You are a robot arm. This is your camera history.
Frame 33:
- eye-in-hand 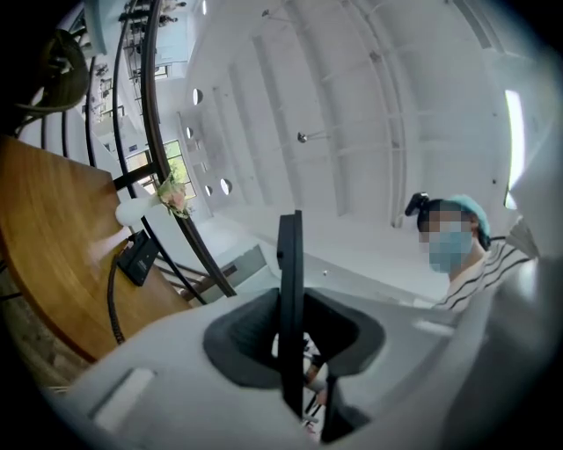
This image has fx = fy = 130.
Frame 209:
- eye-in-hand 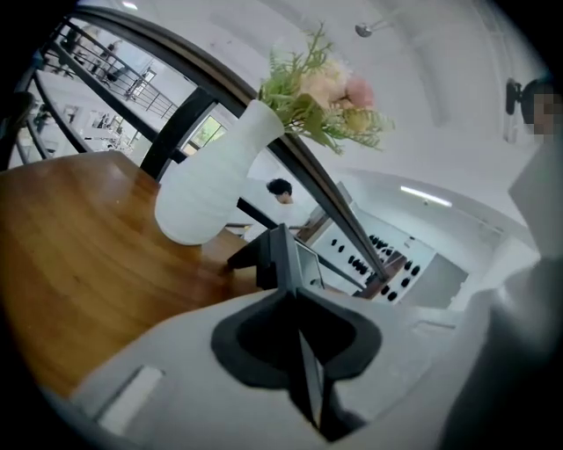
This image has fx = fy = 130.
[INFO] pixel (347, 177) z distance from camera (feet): 12
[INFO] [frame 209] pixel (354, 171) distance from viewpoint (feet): 9
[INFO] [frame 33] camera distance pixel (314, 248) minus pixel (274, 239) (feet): -2
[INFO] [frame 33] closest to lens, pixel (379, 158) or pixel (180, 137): pixel (379, 158)
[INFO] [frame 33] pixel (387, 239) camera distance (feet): 7
